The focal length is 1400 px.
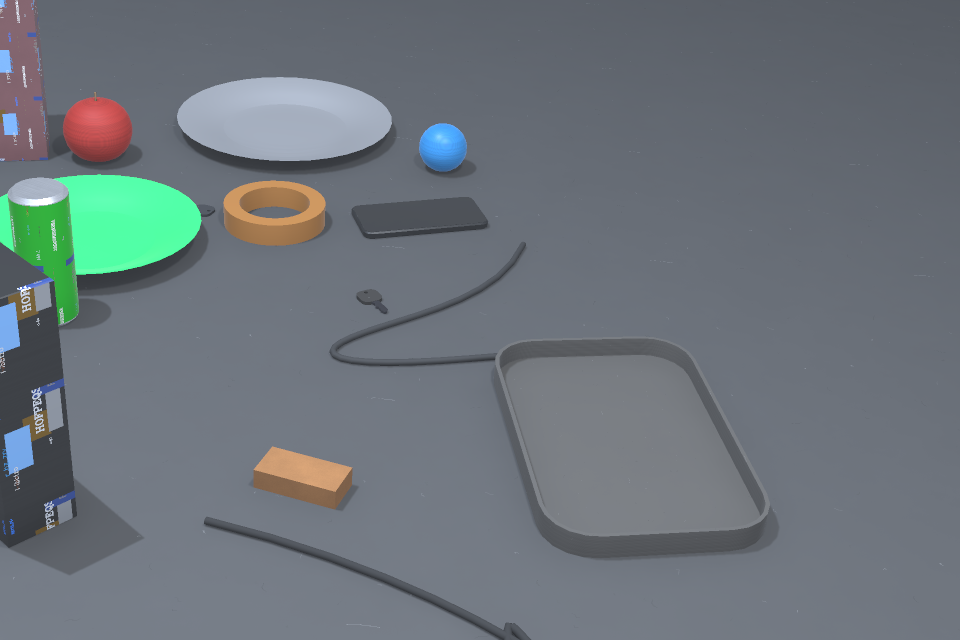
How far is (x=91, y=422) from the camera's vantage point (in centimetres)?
119.4

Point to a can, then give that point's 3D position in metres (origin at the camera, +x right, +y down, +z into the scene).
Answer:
[46,237], at (-0.391, -0.074, 1.266)

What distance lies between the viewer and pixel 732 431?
121.1cm

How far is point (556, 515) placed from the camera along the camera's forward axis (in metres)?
1.12

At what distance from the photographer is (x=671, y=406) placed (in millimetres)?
1271

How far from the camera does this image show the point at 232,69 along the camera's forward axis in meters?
1.91

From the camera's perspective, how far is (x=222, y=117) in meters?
1.75

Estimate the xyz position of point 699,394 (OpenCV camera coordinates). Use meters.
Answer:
(0.201, 0.068, 1.288)

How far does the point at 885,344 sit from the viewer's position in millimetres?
1399

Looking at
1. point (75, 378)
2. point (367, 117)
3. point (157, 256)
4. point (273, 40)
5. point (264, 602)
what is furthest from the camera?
point (273, 40)

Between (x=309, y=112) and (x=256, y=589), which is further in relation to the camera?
(x=309, y=112)

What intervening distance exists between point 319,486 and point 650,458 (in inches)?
11.30

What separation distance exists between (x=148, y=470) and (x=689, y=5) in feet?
4.75

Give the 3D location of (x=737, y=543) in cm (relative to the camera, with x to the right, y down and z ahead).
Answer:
(20.2, 17.6, 110.5)

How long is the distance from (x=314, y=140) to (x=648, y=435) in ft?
2.23

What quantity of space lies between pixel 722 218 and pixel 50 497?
861mm

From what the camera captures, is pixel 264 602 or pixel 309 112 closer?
pixel 264 602

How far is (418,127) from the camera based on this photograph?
1784 millimetres

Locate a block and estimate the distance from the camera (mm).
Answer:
[303, 477], 1120 mm
